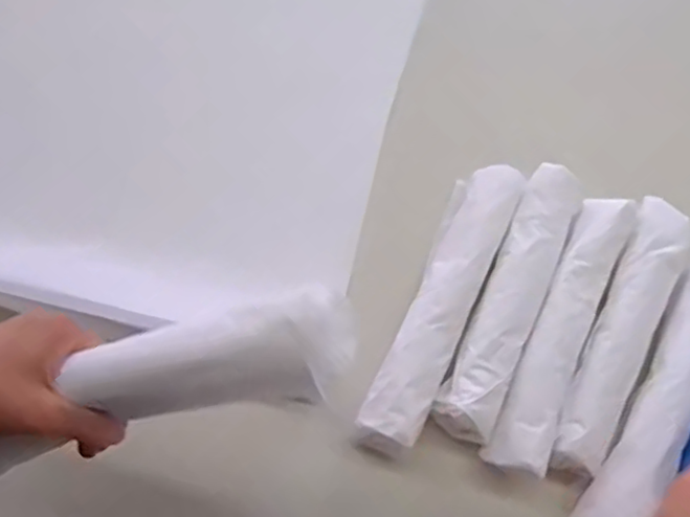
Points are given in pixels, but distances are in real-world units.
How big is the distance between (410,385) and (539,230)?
188mm

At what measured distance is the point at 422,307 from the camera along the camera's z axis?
1.928 feet

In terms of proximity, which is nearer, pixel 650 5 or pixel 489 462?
pixel 489 462

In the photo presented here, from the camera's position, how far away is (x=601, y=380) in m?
0.579

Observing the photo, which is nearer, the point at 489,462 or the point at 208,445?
the point at 489,462

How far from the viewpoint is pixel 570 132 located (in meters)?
0.839

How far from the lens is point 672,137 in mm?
840

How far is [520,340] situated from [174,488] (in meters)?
0.329

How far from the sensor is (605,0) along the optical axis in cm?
86.6

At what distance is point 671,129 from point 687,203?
93mm

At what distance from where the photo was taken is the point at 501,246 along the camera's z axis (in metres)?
0.633

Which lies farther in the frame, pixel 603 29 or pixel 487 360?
pixel 603 29

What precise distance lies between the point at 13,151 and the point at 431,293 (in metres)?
0.468

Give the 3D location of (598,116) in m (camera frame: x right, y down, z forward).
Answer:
(0.299, -0.167, 0.842)

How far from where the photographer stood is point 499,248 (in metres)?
0.633

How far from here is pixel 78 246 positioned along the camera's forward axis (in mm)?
763

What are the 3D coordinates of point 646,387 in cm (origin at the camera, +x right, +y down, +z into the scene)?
(24.7, 10.6, 58.7)

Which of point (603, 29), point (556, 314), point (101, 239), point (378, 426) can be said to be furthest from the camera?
point (603, 29)

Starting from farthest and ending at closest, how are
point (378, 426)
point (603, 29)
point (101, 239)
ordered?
point (603, 29) > point (101, 239) > point (378, 426)

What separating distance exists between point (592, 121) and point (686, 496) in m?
0.514

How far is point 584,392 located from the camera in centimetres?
57.7

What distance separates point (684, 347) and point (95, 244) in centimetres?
58.7

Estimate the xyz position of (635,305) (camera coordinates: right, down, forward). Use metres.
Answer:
(0.246, 0.040, 0.606)
